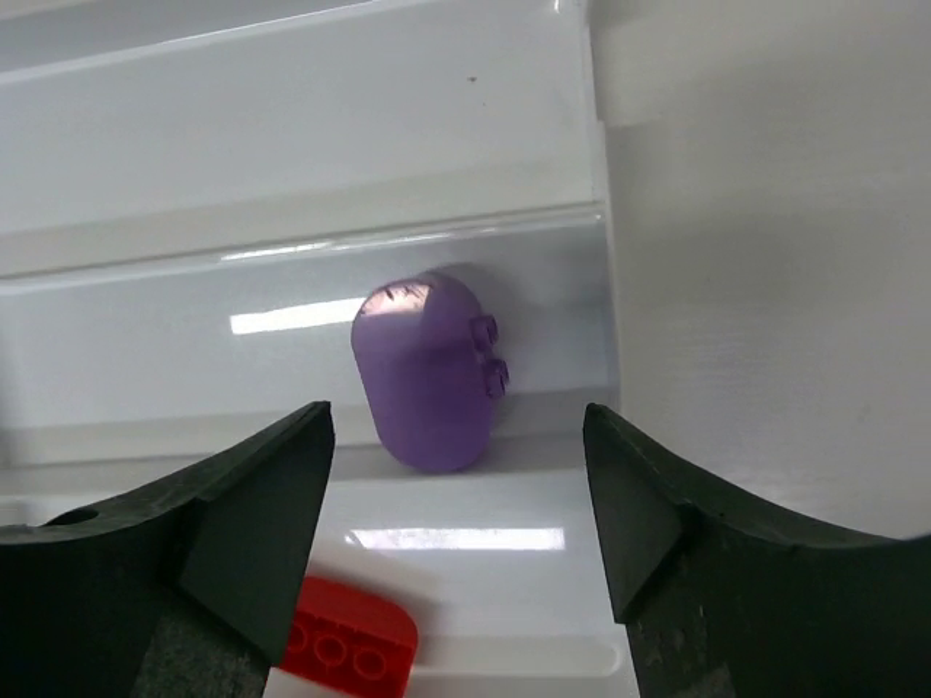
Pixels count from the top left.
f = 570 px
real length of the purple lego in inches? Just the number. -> 2.4
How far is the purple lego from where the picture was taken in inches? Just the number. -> 7.0
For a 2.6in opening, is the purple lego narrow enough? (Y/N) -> Y
